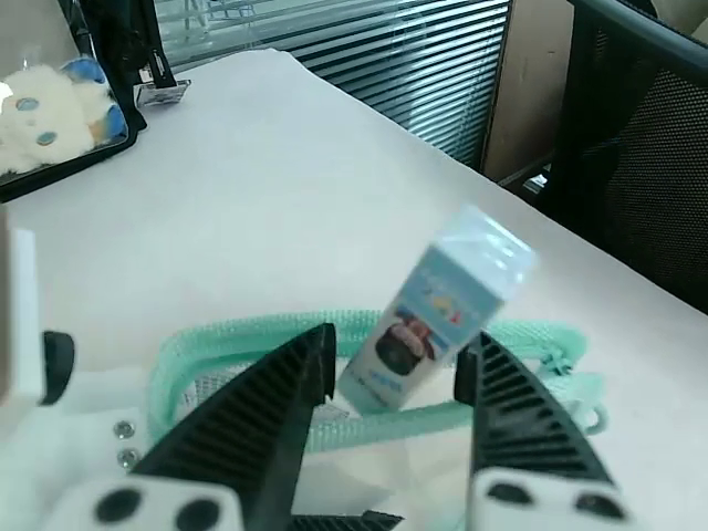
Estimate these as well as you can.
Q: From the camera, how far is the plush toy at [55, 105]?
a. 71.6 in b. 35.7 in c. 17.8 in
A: c. 17.8 in
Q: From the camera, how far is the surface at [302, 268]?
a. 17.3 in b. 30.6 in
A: a. 17.3 in
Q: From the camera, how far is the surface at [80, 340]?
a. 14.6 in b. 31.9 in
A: a. 14.6 in
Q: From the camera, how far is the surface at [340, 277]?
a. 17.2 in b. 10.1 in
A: a. 17.2 in
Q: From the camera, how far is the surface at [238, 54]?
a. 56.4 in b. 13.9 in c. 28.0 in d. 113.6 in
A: c. 28.0 in
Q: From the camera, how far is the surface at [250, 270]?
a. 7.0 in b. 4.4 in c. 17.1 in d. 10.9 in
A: c. 17.1 in
